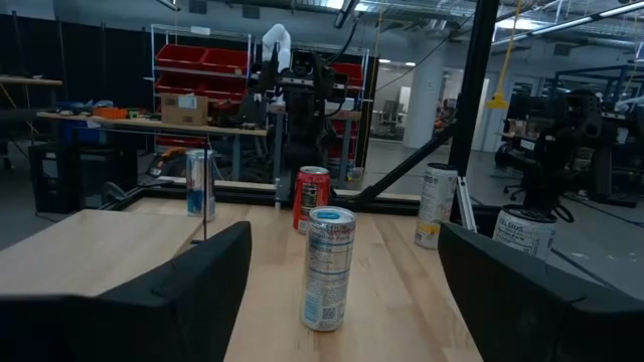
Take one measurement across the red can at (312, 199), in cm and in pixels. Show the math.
Real span ≈ 6.4 cm
Edge pixels: (295, 198), (328, 201)
Span in the image = √((328 - 295)² + (201 - 198)²) = 33 px
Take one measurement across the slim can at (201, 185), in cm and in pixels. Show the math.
Real span ≈ 4.9 cm
Edge pixels: (186, 185), (213, 185)
Span in the image = 213 - 186 = 27 px
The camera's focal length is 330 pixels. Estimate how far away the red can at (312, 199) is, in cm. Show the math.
Distance = focal length · real span / span in the image = 330 · 6.4 / 33 = 64.0 cm
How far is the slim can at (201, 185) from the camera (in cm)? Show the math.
Distance = focal length · real span / span in the image = 330 · 4.9 / 27 = 59.9 cm
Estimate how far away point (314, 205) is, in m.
0.622
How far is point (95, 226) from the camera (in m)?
0.469
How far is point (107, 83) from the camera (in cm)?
377.3
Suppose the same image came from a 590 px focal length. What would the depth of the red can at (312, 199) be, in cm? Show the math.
Distance = focal length · real span / span in the image = 590 · 6.4 / 33 = 114.4 cm
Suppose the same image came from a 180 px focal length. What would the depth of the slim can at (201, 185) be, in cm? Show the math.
Distance = focal length · real span / span in the image = 180 · 4.9 / 27 = 32.7 cm
